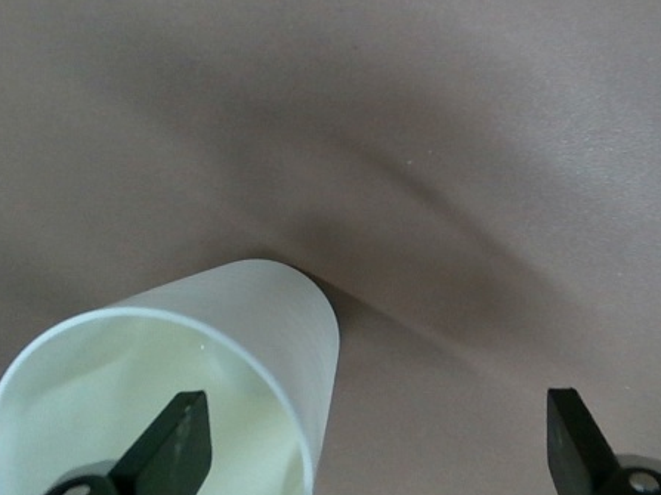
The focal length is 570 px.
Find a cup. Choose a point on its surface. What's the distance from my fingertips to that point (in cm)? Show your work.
Where the fingertips would meet: pixel (377, 396), depth ≈ 16.4 cm
Cup: pixel (244, 333), depth ≈ 12.9 cm
Ahead = object depth − fingertip depth = 12.9 − 16.4 = -3.5 cm
Right of the fingertips ≈ -2.8 cm
Down from the fingertips ≈ -2.7 cm
Total distance = √(ahead² + right² + down²) = √((-3.5)² + (-2.8)² + (-2.7)²) = 5.2 cm
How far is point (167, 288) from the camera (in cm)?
14.8
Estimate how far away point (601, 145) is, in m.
0.187
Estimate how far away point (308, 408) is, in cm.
13.3
